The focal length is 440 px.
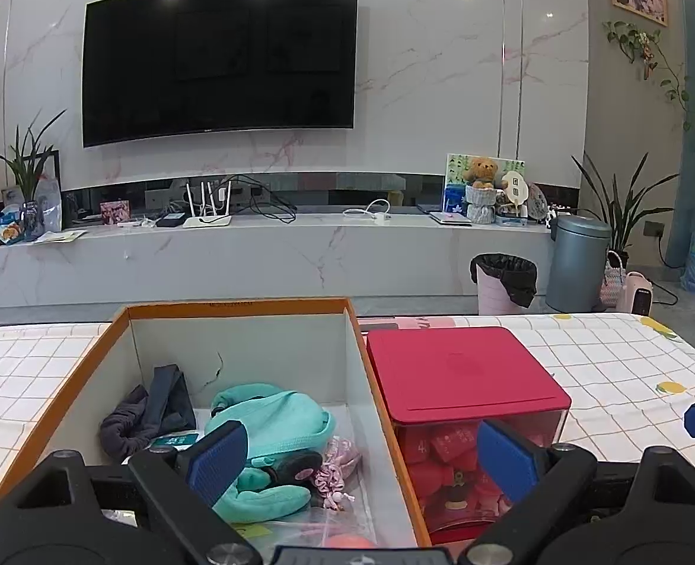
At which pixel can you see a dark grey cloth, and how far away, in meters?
(146, 415), 0.323 meters

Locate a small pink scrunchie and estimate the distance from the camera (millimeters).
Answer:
[339, 468], 292 millimeters

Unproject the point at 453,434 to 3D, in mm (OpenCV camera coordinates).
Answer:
(60, 85, 235)

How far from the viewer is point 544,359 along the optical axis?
519 mm

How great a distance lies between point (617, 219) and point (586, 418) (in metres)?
1.870

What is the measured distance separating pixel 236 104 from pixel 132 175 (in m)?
0.580

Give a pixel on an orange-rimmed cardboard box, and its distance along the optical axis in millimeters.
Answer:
[241, 308], 387 millimeters

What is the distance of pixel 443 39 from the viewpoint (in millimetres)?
1711

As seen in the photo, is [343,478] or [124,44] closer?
[343,478]

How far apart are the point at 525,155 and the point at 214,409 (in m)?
1.946

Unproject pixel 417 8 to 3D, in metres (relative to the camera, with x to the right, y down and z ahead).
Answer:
(0.293, -1.205, 1.656)

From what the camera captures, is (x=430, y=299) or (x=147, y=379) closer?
(x=147, y=379)

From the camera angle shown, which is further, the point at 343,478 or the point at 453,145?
the point at 453,145

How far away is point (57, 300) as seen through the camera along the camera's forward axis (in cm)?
166.6

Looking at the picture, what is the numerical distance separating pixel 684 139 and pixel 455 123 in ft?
4.820

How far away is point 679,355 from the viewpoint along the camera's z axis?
50.5 centimetres

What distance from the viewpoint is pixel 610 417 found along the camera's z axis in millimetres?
396

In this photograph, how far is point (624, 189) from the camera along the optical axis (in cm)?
199.2

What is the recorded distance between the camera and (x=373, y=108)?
1798 mm

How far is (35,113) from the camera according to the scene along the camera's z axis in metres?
1.605
